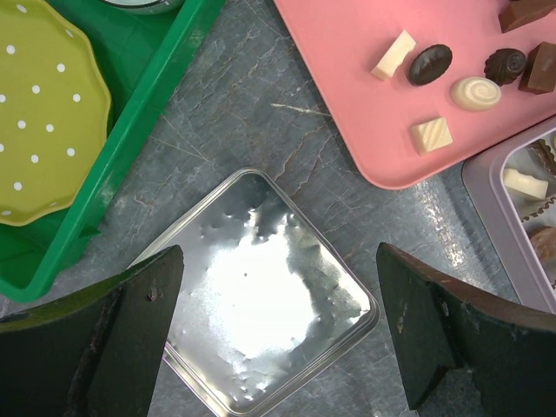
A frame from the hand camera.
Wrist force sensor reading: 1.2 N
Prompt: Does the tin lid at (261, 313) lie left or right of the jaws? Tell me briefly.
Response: The tin lid at (261, 313)? left.

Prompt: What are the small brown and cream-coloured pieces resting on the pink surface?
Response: Chocolates

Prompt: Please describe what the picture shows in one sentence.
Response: The picture shows two dark gripper fingers over a grey, stone-like surface holding a shiny metal tray or lid, a pink tray of chocolates, a lilac container with more sweets, and a green container with a yellow dotted dish inside.

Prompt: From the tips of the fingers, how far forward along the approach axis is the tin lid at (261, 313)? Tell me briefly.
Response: About 46 millimetres.

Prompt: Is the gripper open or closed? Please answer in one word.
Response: Open

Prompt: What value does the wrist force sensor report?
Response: 1.2 N

